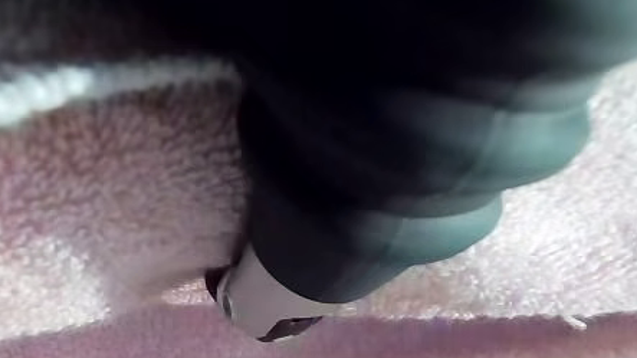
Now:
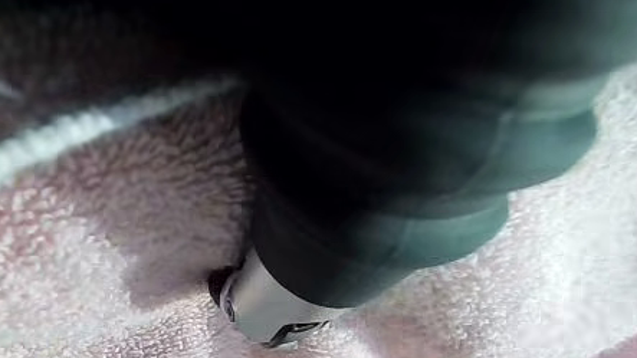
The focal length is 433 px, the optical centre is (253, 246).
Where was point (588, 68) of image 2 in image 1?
on the gripper
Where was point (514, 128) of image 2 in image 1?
on the gripper
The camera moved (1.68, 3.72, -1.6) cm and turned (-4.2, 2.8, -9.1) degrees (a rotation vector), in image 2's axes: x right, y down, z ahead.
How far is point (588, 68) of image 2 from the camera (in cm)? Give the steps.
In image 1: it moves with the camera, so can't triangulate
Depth ≈ 5.8 cm
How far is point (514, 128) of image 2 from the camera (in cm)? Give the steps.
In image 1: it moves with the camera, so can't triangulate
Depth ≈ 6.9 cm
